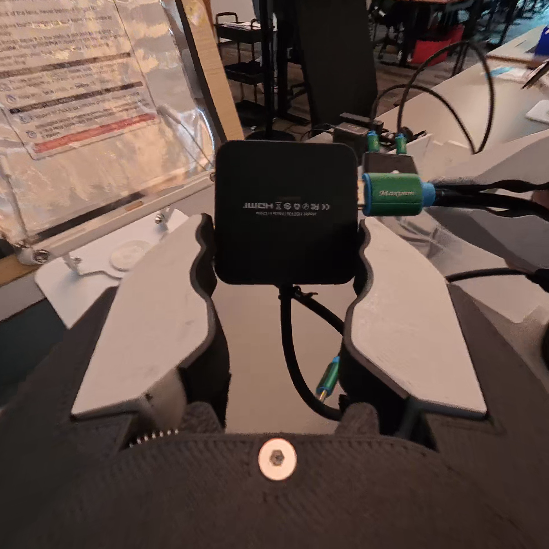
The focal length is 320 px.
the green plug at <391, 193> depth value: 13.7 centimeters
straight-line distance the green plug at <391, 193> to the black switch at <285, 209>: 5.0 centimeters
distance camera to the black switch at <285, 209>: 12.9 centimeters
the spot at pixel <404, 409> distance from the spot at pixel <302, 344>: 32.1 centimeters
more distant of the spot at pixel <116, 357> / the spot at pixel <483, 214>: the spot at pixel <483, 214>
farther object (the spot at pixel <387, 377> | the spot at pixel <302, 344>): the spot at pixel <302, 344>
